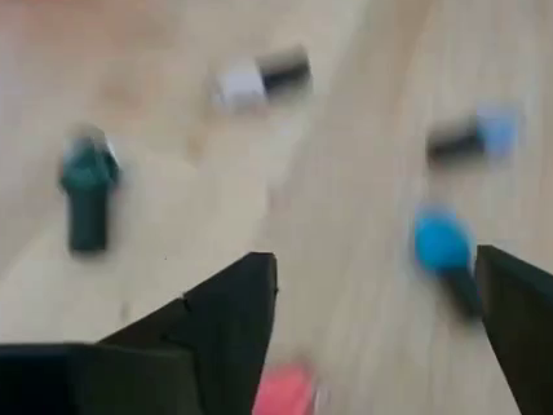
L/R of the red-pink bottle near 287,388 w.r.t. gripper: Left
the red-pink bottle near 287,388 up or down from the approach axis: Down
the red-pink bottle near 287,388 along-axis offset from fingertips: 3.9 centimeters
